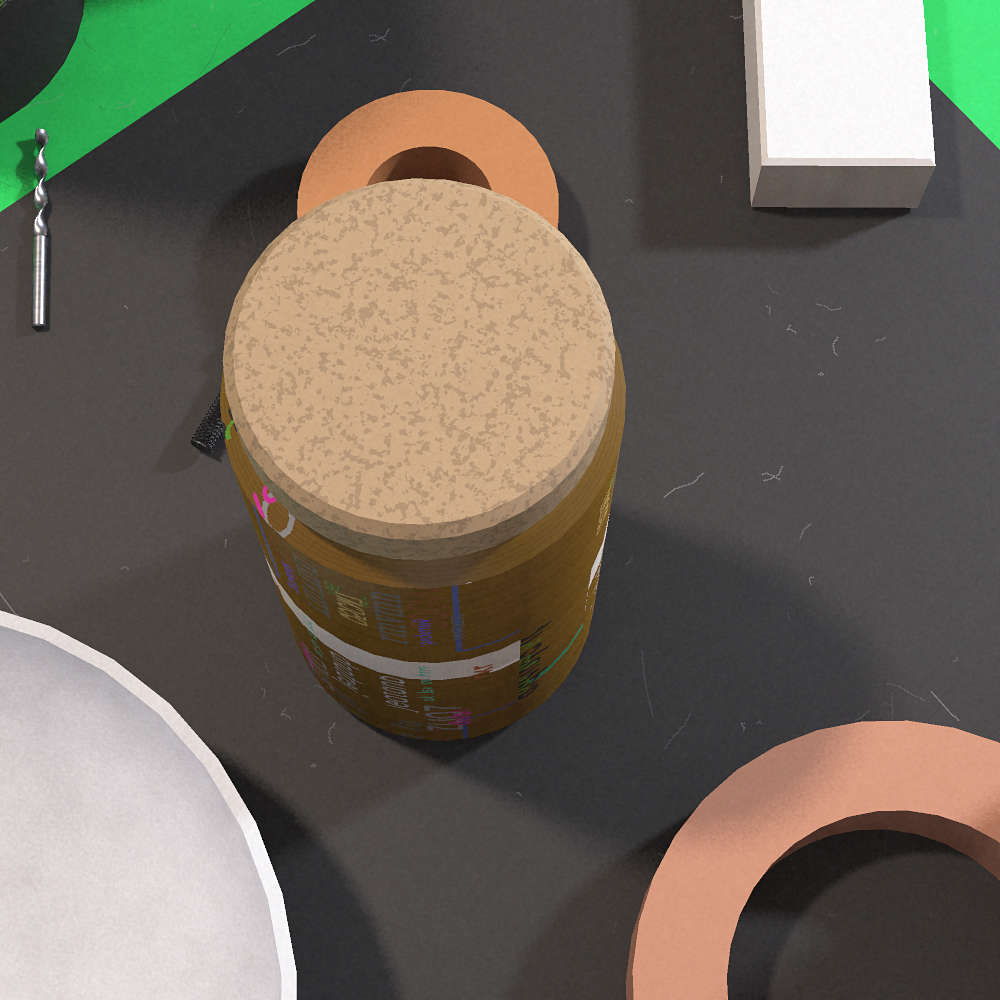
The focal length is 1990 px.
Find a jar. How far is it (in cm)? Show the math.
Pixel: (427, 449)
Opposite edges: (248, 510), (624, 403)
Span in pixels = √((624 − 248)² + (510 − 403)²) = 391 px
Actual span ≈ 6.8 cm
Distance = focal length × actual span ÷ span in pixels = 1990 × 6.8 ÷ 391 = 34.6 cm
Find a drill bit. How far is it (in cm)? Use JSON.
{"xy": [40, 236], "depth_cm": 49.9}
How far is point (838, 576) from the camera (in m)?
0.474
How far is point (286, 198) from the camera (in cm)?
50.7
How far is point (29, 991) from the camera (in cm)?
43.8
